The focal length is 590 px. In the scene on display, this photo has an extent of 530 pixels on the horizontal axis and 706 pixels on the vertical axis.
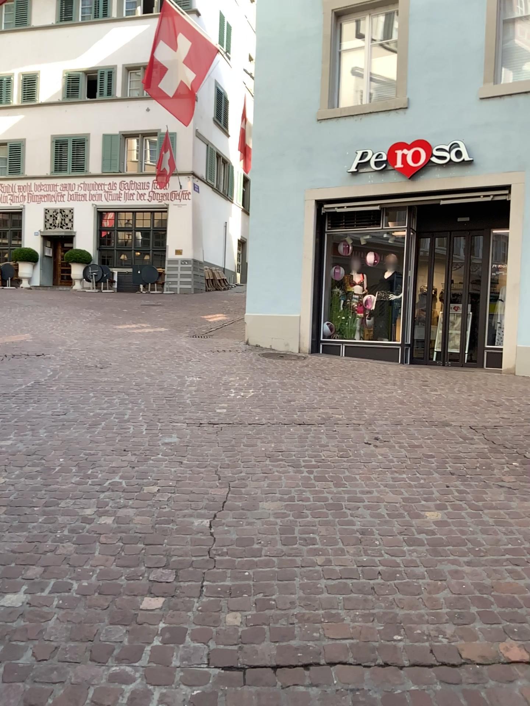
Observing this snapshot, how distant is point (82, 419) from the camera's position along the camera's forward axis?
15.8ft

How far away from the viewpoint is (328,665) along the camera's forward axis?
205 cm

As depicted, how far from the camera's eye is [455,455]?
13.6 feet

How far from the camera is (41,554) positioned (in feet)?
9.00

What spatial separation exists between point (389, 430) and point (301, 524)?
6.09 feet

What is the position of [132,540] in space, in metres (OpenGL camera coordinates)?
(-0.66, -0.93, -2.88)

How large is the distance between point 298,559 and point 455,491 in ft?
4.16

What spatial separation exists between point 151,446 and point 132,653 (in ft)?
7.29

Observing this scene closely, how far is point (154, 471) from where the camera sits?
378 cm

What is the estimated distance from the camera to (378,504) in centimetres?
335

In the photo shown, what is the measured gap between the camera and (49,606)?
234cm

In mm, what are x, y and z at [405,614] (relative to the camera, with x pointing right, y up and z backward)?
(555, -1050, -2328)

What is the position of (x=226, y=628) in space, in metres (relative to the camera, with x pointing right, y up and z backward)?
(-0.15, -1.06, -2.24)

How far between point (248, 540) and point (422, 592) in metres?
0.87

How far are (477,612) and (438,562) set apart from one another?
38 centimetres

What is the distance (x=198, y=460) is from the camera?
4.02 m

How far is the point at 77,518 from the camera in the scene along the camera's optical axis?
10.2ft
